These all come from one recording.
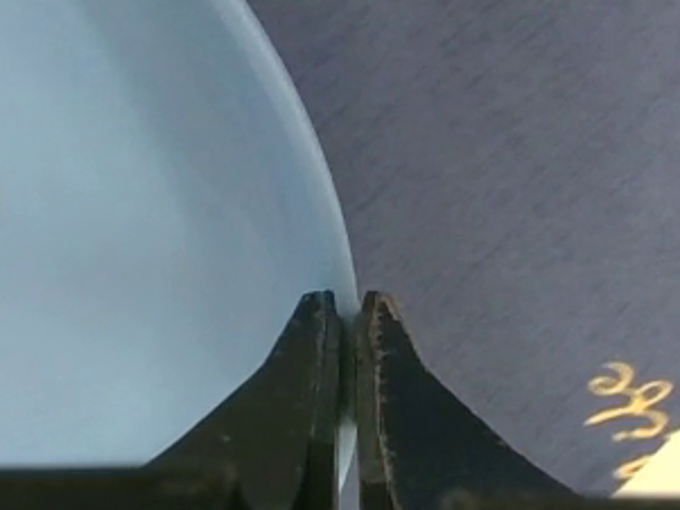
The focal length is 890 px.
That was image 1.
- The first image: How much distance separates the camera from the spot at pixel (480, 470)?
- around 8.0 cm
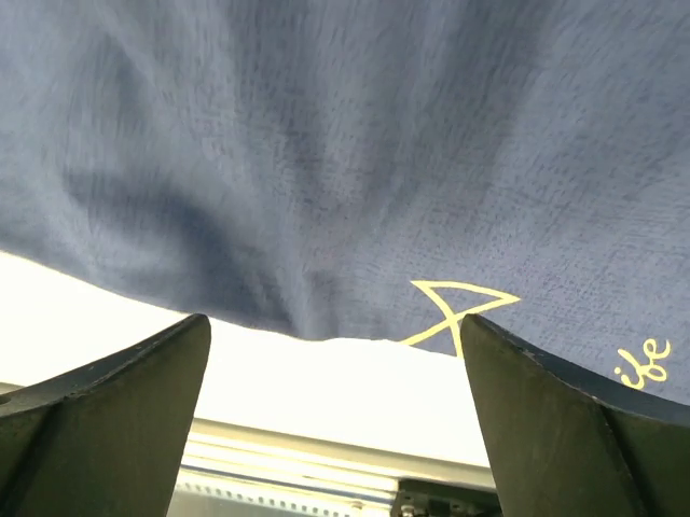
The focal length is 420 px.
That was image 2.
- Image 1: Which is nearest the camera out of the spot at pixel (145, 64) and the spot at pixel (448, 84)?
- the spot at pixel (145, 64)
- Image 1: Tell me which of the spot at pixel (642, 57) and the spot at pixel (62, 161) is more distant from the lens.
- the spot at pixel (642, 57)
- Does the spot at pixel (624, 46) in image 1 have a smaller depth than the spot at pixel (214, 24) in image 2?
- no
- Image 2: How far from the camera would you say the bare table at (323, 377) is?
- around 27.4 cm
